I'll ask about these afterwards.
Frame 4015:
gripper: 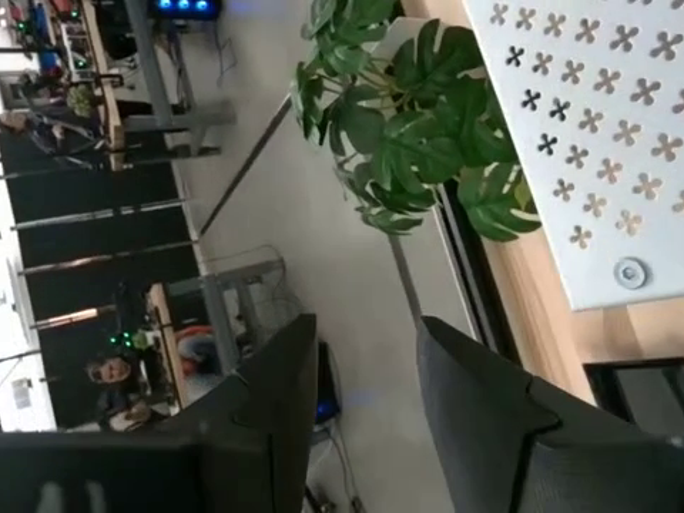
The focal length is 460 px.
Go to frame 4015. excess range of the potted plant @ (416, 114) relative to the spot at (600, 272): 0.13 metres
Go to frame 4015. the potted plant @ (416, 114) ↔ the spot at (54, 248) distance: 4.08 metres
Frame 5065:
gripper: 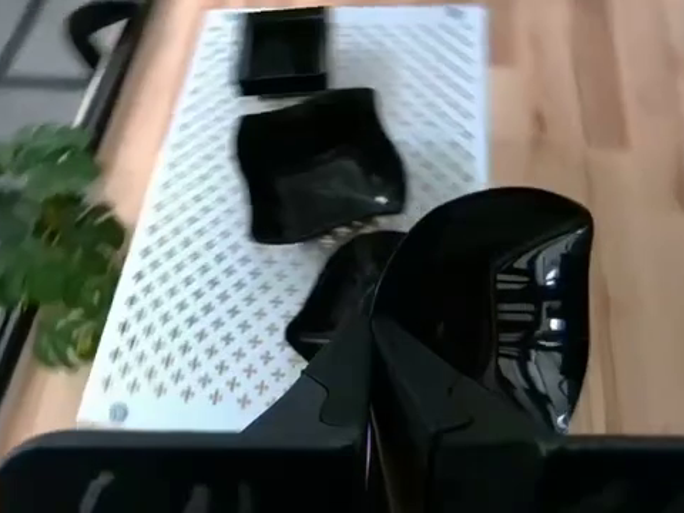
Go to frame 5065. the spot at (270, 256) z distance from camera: 0.28 metres
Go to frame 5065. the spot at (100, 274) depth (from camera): 0.36 metres
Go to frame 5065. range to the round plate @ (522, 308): 0.14 metres
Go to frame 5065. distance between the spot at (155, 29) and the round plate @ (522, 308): 0.61 metres
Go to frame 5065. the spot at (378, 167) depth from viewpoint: 0.27 metres
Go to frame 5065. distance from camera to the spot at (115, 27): 0.57 metres
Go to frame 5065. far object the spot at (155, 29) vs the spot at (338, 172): the spot at (155, 29)
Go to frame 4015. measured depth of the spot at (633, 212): 0.13 metres
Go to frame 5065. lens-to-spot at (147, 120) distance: 0.52 metres
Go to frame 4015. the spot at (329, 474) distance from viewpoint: 3.08 metres
